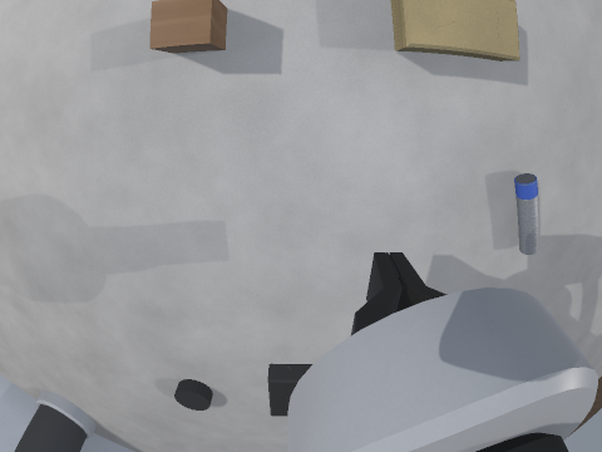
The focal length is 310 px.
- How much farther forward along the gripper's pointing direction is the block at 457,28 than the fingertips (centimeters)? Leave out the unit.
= 2.4
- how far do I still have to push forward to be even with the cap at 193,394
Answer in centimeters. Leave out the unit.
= 3.3
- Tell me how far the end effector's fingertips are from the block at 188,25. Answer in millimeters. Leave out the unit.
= 129
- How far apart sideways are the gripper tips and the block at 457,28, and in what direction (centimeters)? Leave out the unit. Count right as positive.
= 3.2
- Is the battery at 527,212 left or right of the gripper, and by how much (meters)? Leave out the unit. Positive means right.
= 0.097
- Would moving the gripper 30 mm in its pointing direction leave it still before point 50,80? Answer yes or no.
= Yes.
